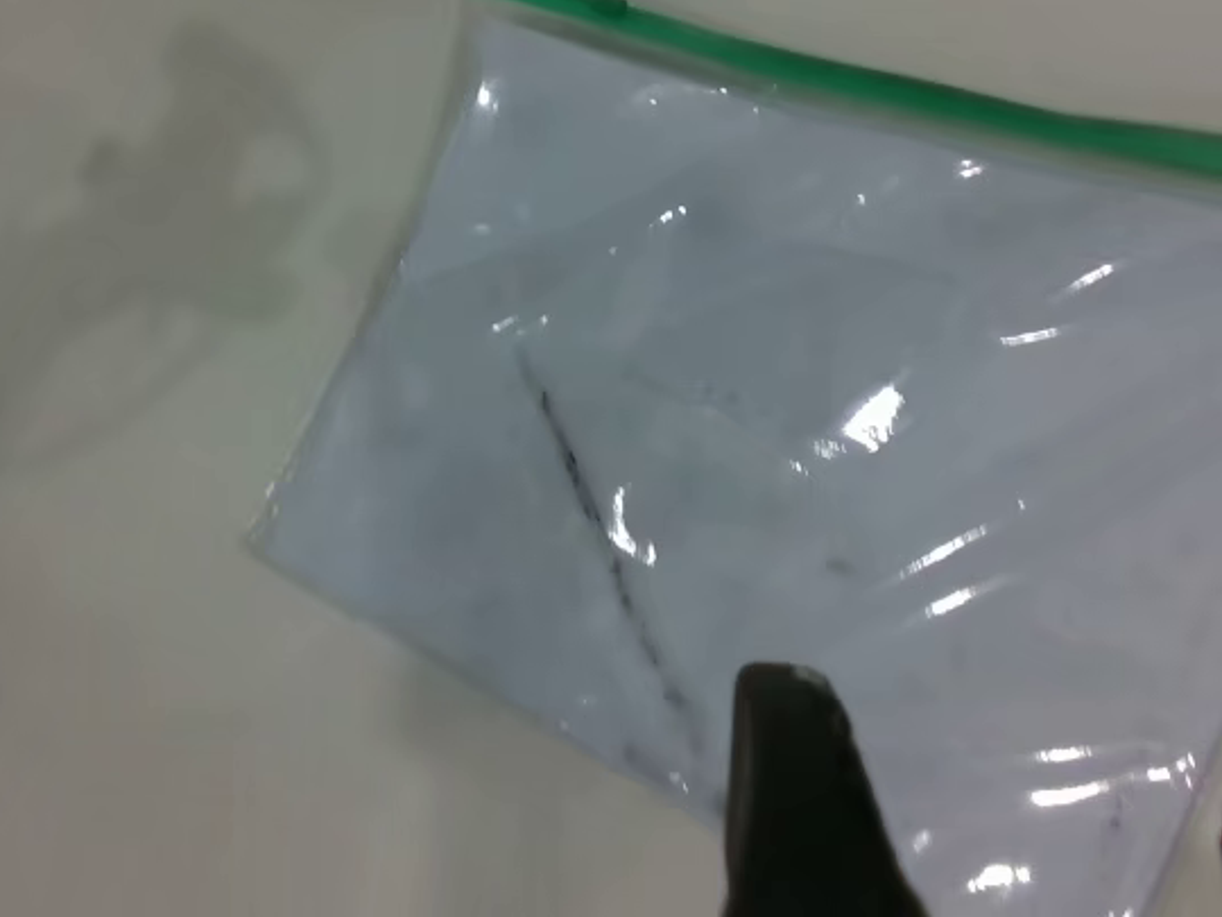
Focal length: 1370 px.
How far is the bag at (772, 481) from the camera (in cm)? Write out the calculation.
True span ~ 23.0 cm
Edge pixels: (696, 813), (866, 71)
Apparent span = sqrt((866 - 696)**2 + (813 - 71)**2) = 761 px
Distance = focal length * true span / apparent span = 1370 * 23.0 / 761 = 41.4 cm
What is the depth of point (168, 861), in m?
0.47
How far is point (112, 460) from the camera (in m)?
0.54
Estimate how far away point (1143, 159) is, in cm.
38.4
